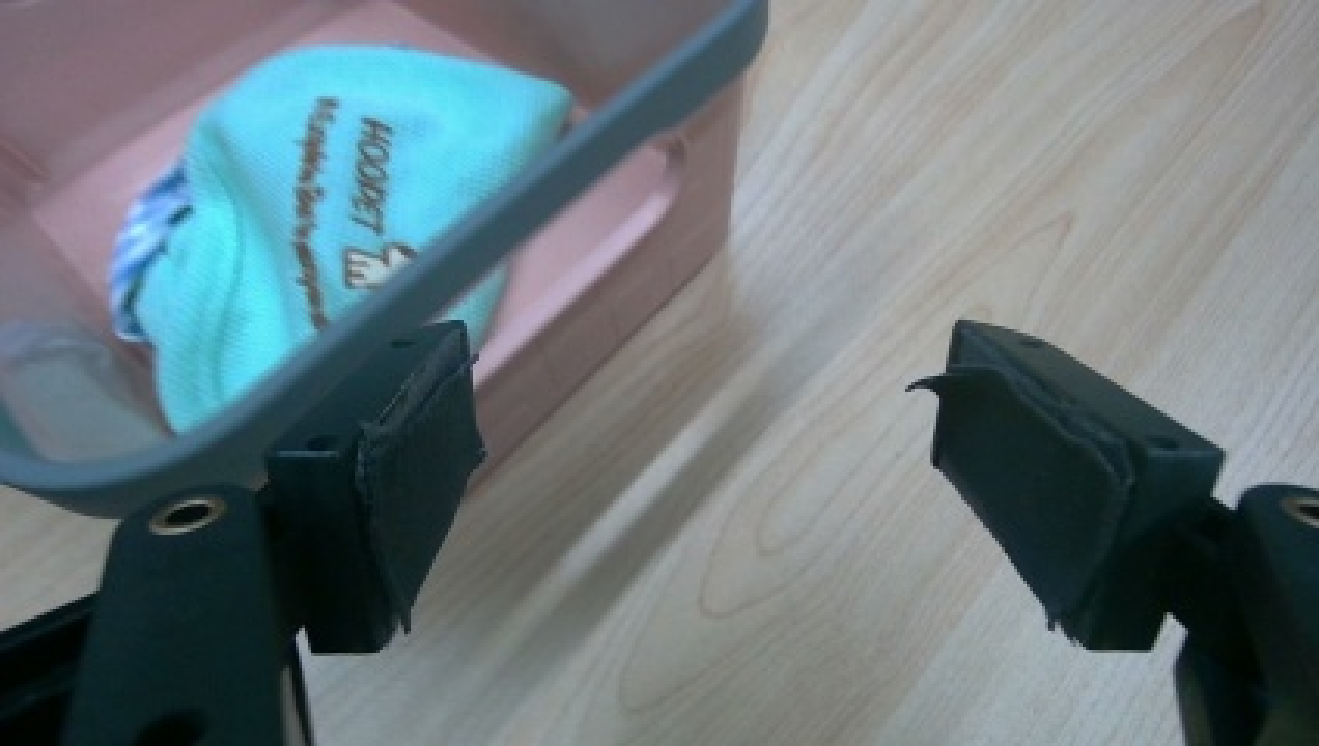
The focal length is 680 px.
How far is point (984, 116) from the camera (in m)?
0.251
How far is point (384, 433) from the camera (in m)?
0.074
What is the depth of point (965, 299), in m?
0.214
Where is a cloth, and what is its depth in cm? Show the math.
Location: (359, 141)
Endpoints: (127, 329), (462, 60)
Size in the image = sqrt((462 - 127)**2 + (329 - 60)**2) = 430 px
Physical size ~ 14.2 cm
Depth = focal length * physical size / size in the image = 680 * 14.2 / 430 = 22.5 cm
